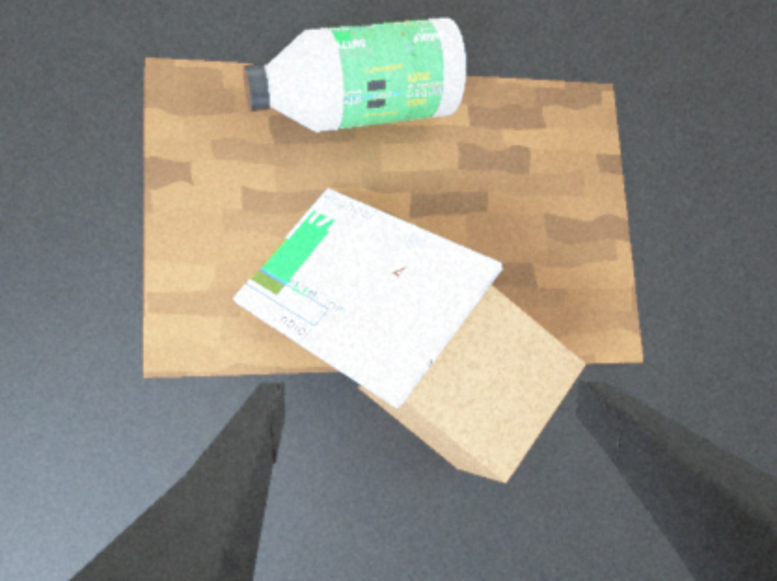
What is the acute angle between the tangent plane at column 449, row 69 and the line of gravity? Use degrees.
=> 60
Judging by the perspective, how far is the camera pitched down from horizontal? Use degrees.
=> 72
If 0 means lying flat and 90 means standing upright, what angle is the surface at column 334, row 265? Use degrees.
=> 36
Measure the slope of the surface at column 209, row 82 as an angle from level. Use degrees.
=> 0
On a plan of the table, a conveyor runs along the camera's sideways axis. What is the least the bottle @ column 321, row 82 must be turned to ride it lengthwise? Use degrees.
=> 13
